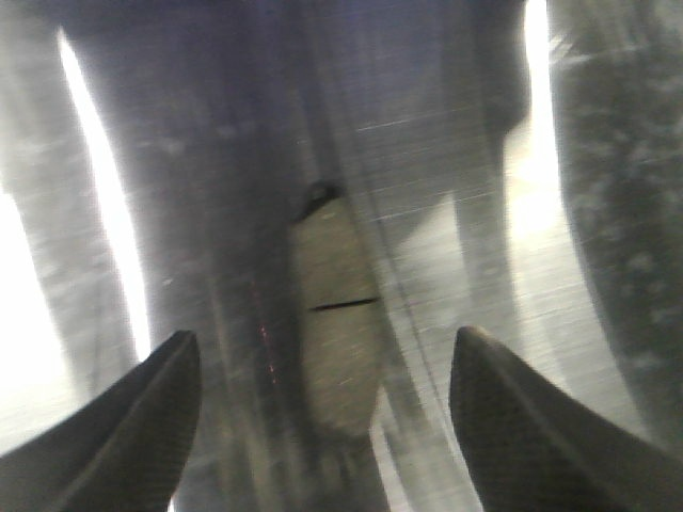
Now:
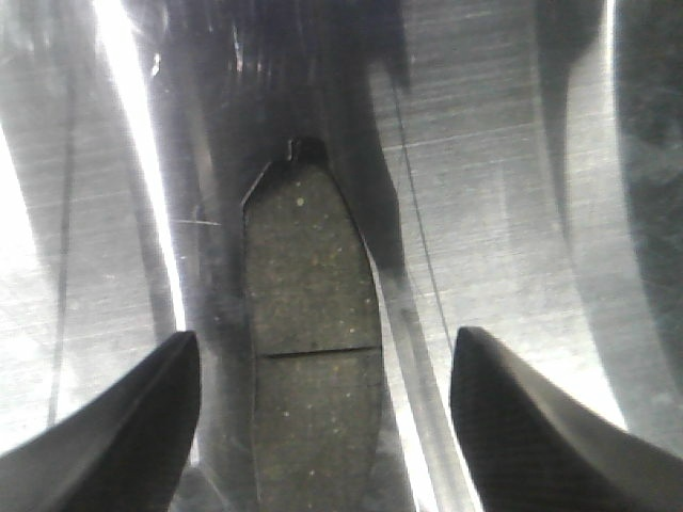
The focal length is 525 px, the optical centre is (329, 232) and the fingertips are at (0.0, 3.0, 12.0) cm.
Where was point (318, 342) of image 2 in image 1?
[342, 297]
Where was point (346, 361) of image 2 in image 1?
[360, 308]
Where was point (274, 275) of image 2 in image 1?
[313, 260]
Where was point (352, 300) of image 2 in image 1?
[363, 270]
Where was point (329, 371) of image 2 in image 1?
[350, 315]
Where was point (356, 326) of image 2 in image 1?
[366, 286]
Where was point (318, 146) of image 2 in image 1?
[334, 188]
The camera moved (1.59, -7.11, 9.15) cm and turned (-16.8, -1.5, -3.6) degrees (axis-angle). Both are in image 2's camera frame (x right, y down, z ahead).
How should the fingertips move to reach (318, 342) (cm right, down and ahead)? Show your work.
In image 1: (342, 297)
Lens distortion: small
Corrected for the turn = (342, 297) rotated by (16.8, 1.5, 3.6) degrees = (357, 143)
Shift in y = 143 − 342 = -199 px
Pixels from centre = 143 − 232 = -89 px
Depth = (focal length × move down − pixels from centre × move ahead) / shift = (525 × (-7.11) − (-89) × 9.15) / (-199) = (-3732.75 − (-814.35)) / (-199) = -2918.4 / (-199) = 14.7 cm
Right of the camera = (x − centre x) × depth / focal length = (318 − 329) × 14.7 / 525 = -0.3 cm
Down from the camera = (y − centre y) × depth / focal length = (342 − 232) × 14.7 / 525 = 3.1 cm
From the fingertips = (right, down, depth) − fingertips = (-0.3, 3.1, 14.7) − (0.0, 3.0, 12.0) = (-0.3, 0.1, 2.7) cm
Would closing now pinch that exact spot? no
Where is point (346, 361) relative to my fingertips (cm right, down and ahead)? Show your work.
In image 1: (360, 308)
Lens distortion: small
Corrected for the turn = (360, 308) rotated by (16.8, 1.5, 3.6) degrees = (374, 155)
Shift in y = 155 − 361 = -206 px
Pixels from centre = 155 − 232 = -77 px
Depth = (focal length × move down − pixels from centre × move ahead) / shift = (525 × (-7.11) − (-77) × 9.15) / (-206) = (-3732.75 − (-704.55)) / (-206) = -3028.2 / (-206) = 14.7 cm
Right of the camera = (x − centre x) × depth / focal length = (346 − 329) × 14.7 / 525 = 0.5 cm
Down from the camera = (y − centre y) × depth / focal length = (361 − 232) × 14.7 / 525 = 3.6 cm
From the fingertips = (right, down, depth) − fingertips = (0.5, 3.6, 14.7) − (0.0, 3.0, 12.0) = (0.5, 0.6, 2.7) cm
Would closing now pinch that exact spot? no
